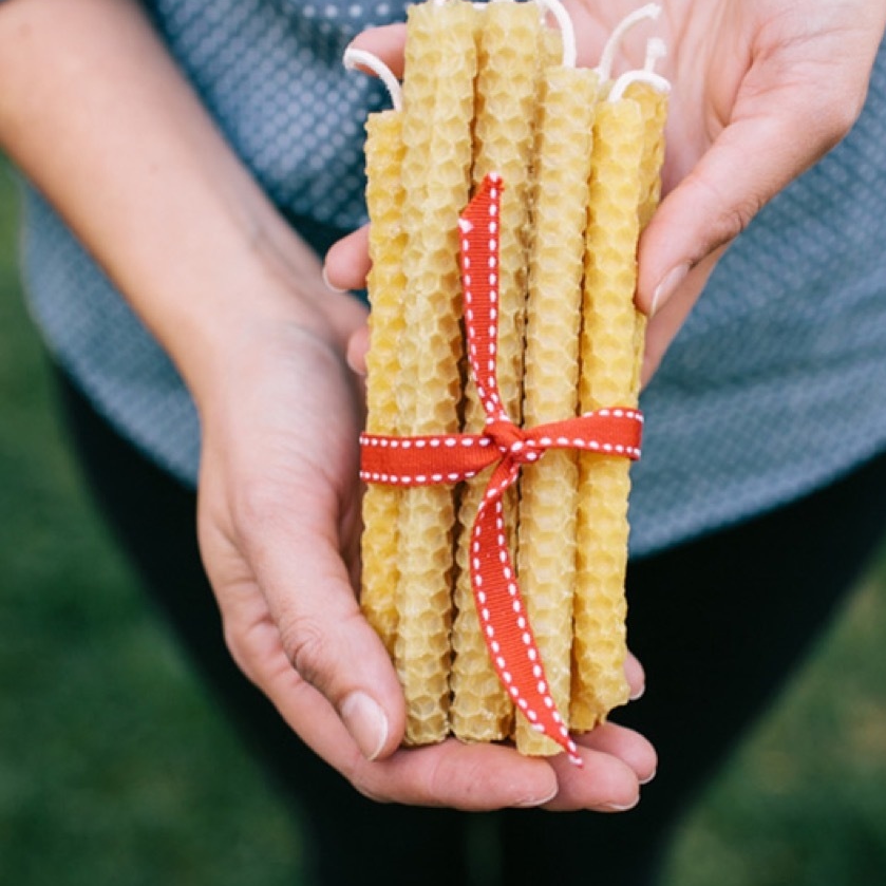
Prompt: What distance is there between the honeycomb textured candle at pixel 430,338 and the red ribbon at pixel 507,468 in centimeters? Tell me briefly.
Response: About 3.1 cm apart.

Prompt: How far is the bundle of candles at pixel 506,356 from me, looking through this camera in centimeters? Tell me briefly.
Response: I'd say 41.4 cm.

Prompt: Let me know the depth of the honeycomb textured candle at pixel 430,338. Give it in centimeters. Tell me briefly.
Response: The depth is 41.1 cm.

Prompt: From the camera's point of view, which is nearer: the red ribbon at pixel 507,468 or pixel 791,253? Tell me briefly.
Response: The red ribbon at pixel 507,468 is in front.

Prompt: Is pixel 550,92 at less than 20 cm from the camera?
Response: no

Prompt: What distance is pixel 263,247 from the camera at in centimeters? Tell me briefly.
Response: Approximately 46.8 cm.

